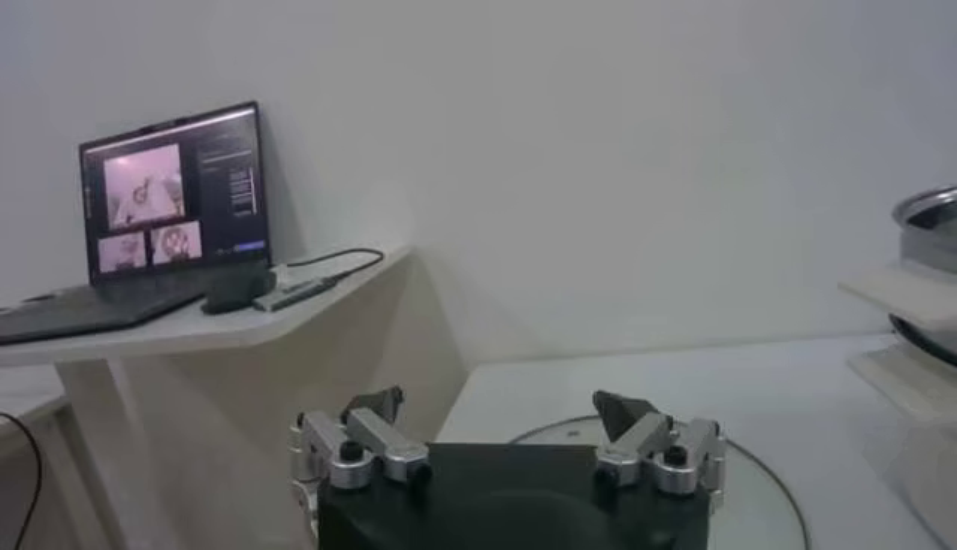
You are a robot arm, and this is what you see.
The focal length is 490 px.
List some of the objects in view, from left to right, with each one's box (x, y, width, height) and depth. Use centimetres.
1. black laptop: [0, 103, 271, 241], 78.9 cm
2. round glass lid: [513, 415, 297, 135], 39.2 cm

